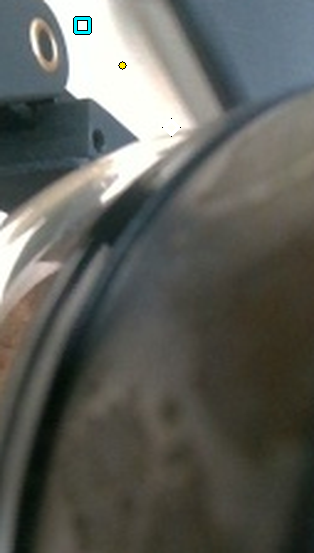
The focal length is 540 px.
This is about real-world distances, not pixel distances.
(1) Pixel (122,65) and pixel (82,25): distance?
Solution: 0.6 inches
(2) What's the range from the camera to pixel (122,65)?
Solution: 6.9 inches
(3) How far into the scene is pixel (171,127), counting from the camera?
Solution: 7.2 inches
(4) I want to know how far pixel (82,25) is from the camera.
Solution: 6.7 inches
